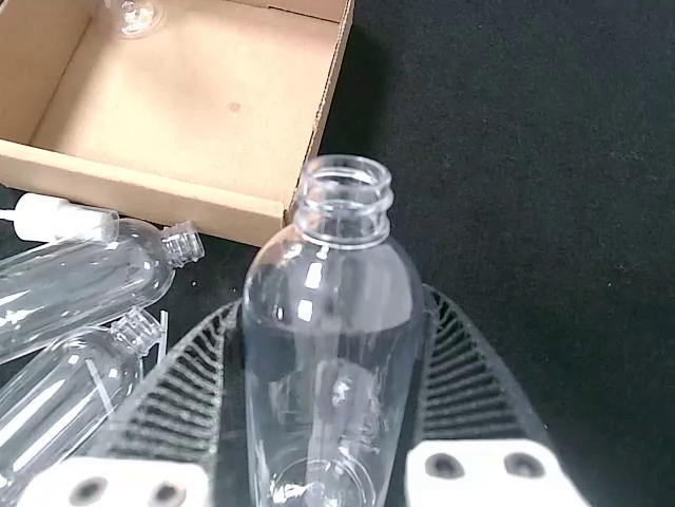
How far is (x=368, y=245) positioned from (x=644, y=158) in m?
0.22

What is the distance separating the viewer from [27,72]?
9.72 inches

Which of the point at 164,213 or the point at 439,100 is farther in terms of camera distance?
the point at 439,100

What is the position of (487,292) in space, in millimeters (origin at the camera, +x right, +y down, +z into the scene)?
(76, 22, 234)

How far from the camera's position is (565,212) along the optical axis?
0.25 meters

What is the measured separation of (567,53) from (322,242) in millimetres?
247

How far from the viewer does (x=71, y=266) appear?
0.22 metres

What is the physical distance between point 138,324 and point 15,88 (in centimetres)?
13.9

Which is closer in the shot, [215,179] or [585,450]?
[585,450]

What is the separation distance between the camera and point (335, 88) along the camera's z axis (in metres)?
0.27

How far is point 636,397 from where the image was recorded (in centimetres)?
21.8

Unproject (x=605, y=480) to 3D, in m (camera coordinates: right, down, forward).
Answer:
(0.119, 0.101, 0.207)

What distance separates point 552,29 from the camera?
0.942 ft

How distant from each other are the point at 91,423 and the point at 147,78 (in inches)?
7.31

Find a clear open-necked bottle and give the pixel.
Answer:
[332,350]

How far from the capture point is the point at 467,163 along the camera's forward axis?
257 mm

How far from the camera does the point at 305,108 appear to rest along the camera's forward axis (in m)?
0.27

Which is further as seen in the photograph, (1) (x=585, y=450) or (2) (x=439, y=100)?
(2) (x=439, y=100)
